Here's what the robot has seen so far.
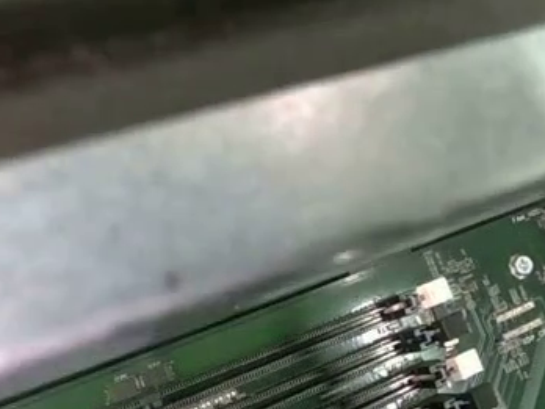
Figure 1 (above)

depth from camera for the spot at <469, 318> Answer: I'd estimate 7.3 in.
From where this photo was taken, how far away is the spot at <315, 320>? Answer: 6.9 in, roughly.
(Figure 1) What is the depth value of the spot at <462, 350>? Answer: Approximately 6.4 in.
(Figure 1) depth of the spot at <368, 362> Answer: I'd estimate 6.8 in.
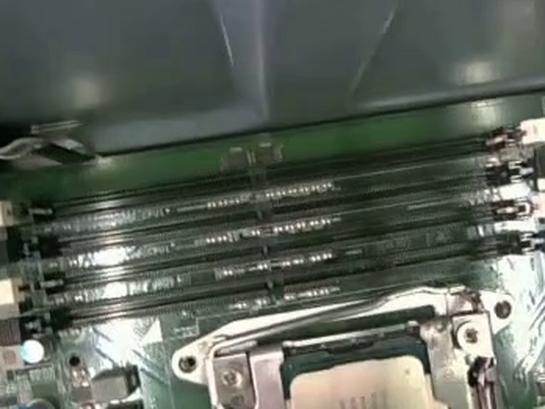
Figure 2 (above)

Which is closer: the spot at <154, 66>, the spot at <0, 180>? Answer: The spot at <154, 66> is the nearer one.
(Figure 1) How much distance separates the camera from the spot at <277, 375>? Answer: It's roughly 6.6 in from the lens.
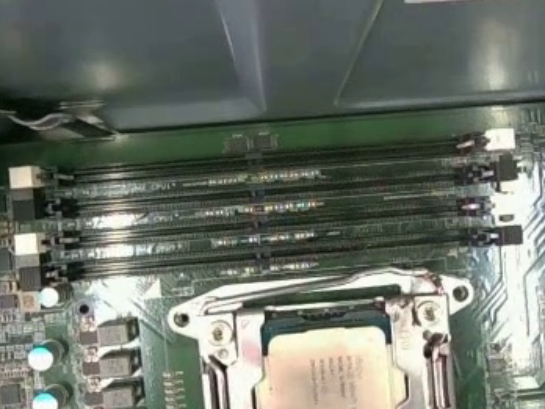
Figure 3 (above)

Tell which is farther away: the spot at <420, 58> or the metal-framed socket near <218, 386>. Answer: The metal-framed socket near <218, 386> is the farther one.
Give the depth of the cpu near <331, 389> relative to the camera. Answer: Its depth is about 7.9 in.
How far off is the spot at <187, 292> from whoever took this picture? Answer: It's roughly 8.3 in from the lens.
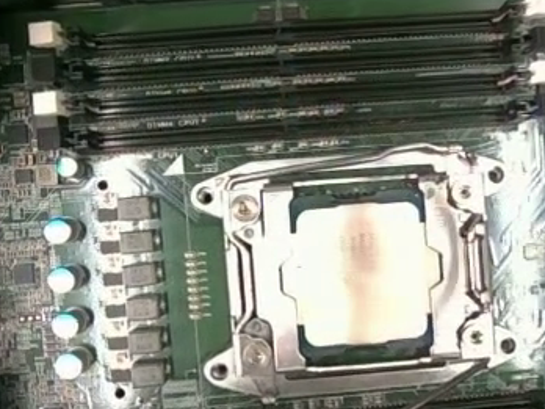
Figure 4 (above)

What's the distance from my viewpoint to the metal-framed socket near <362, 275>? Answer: Its depth is about 7.6 in.
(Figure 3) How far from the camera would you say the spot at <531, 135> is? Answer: That's 8.3 in.
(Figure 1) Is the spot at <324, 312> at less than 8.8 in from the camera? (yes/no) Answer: Yes.
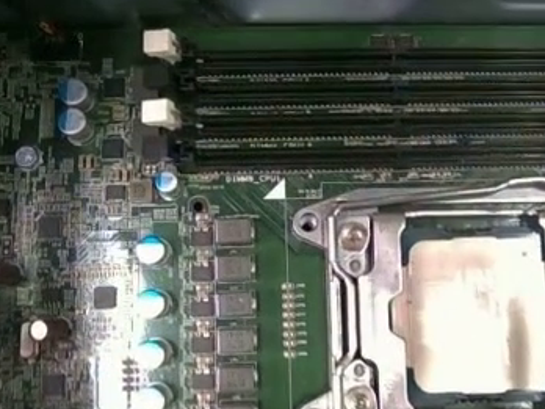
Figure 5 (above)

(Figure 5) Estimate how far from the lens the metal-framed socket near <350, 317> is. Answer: The camera is 6.9 in from the metal-framed socket near <350, 317>.
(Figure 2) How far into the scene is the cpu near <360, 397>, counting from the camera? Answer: It's about 6.8 in away.
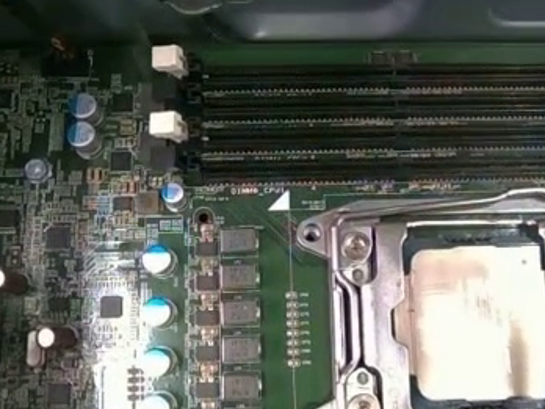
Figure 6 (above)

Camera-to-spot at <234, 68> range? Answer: Approximately 7.8 in.
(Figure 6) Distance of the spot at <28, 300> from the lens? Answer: Roughly 7.4 in from the viewpoint.
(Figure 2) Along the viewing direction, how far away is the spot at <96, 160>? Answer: Around 7.3 in.
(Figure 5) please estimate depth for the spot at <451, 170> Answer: Roughly 7.4 in from the viewpoint.
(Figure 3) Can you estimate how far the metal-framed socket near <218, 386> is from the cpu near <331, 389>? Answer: It's about 1.5 in.
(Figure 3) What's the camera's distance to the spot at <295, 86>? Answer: I'd estimate 6.7 in.
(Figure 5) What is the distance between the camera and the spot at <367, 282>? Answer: 6.9 in from the camera.
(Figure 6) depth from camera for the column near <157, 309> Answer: 6.9 in.
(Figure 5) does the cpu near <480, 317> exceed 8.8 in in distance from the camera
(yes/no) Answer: No.
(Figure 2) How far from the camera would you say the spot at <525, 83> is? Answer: 6.8 in or so.
